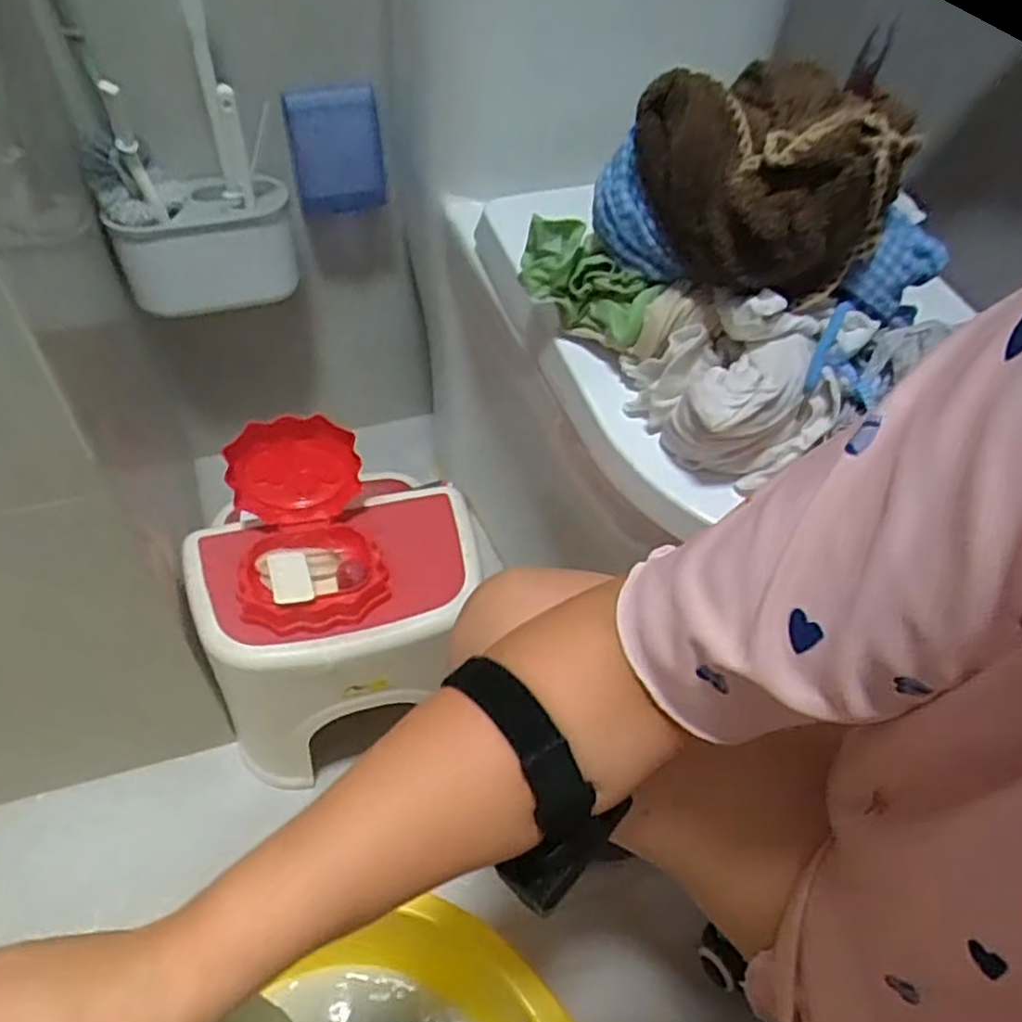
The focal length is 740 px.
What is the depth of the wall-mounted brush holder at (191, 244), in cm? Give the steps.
Endpoints: (112, 246), (294, 246)
Physical span ≈ 20.2 cm
Span in the image = 294 - 112 = 182 px
Distance = focal length × physical span / span in the image = 740 × 20.2 / 182 = 82.1 cm
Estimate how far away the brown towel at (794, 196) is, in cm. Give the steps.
Endpoints: (634, 144), (921, 144)
Physical span ≈ 17.1 cm
Span in the image = 921 - 634 = 287 px
Distance = focal length × physical span / span in the image = 740 × 17.1 / 287 = 44.1 cm
